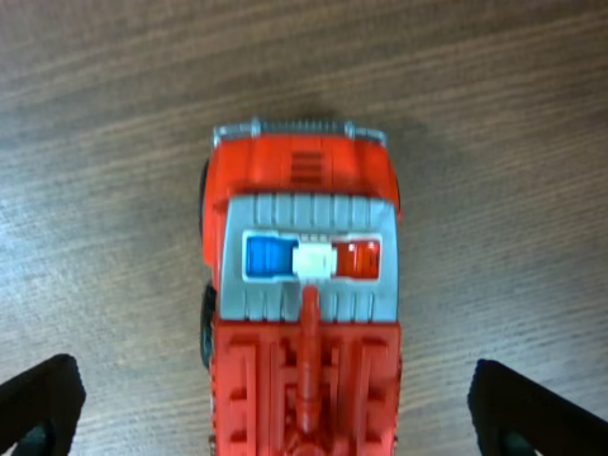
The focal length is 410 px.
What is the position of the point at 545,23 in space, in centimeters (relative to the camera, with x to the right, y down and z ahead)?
(8.9, -7.6, 15.8)

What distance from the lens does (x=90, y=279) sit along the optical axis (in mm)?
155

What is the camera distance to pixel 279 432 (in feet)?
0.318

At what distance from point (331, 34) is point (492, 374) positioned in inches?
4.81

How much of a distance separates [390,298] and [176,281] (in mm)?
92

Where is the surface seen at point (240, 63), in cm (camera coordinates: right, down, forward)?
(-2.4, -6.0, 14.9)

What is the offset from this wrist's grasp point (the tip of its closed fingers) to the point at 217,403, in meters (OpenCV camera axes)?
(-0.014, 0.007, 0.001)

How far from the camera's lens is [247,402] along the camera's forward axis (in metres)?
0.095

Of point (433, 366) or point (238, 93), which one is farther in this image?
point (433, 366)

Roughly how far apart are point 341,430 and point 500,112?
13.0 centimetres

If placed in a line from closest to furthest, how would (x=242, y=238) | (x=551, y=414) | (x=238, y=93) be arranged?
(x=551, y=414), (x=242, y=238), (x=238, y=93)

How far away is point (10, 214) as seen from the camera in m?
0.148

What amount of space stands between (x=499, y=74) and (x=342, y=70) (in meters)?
0.060

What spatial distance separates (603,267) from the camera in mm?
176

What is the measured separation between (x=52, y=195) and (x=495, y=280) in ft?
0.583

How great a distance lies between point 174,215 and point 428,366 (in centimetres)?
12.1

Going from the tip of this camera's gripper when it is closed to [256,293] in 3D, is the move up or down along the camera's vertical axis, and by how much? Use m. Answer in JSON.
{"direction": "up", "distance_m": 0.020}

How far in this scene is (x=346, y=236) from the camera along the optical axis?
0.097 m

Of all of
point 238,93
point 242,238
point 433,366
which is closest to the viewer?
point 242,238

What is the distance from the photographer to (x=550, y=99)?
16.3 centimetres

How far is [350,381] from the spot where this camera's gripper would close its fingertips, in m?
0.018

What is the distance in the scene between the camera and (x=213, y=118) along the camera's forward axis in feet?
0.494

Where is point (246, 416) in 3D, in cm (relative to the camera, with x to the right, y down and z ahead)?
(-1.4, 4.4, 9.6)

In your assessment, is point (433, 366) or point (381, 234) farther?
point (433, 366)

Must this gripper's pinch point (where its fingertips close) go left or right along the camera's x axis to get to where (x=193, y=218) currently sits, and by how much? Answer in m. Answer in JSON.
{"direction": "left", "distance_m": 0.036}

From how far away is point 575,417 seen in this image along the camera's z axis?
0.226 feet

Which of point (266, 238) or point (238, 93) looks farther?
point (238, 93)
